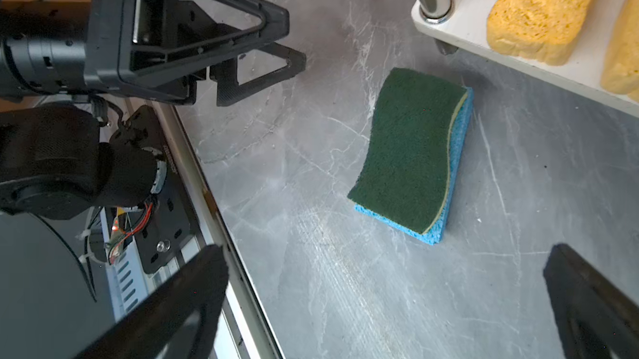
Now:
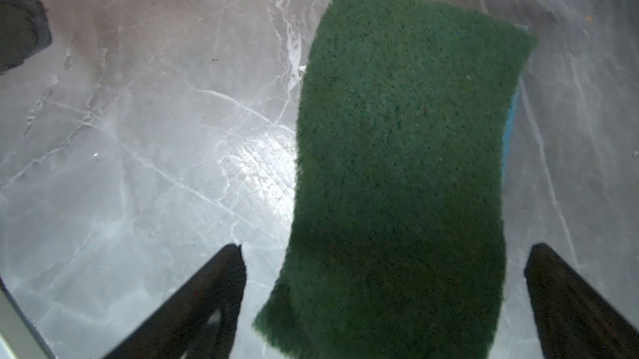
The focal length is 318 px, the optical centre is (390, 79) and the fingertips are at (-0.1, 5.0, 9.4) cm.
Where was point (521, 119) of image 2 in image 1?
[478, 135]
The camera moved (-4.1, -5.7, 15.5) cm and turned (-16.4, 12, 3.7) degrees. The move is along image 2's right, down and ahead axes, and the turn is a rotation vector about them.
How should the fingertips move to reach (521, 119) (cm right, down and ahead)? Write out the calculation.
Same point in image 1: (478, 135)
Lens distortion: small
With the camera's turn undone = (478, 135) rotated by (16.4, -12, -3.7) degrees = (409, 39)
Parallax in x = 409 - 521 = -112 px
Pixels from centre = 409 - 390 = 19 px
Depth = (focal length * move right - pixels from centre * move ahead) / parallax = (318 * (-4.1) - 19 * 15.5) / (-112) = (-1303.8 - 294.5) / (-112) = -1598.3 / (-112) = 14.3 cm
Right of the camera = (x - centre x) * depth / focal length = (521 - 390) * 14.3 / 318 = 5.9 cm
Down from the camera = (y - centre y) * depth / focal length = (119 - 79) * 14.3 / 318 = 1.8 cm
From the fingertips = (right, down, depth) - fingertips = (5.9, 1.8, 14.3) - (-0.1, 5.0, 9.4) = (6.0, -3.2, 4.9) cm
Would closing now pinch that exact spot? no
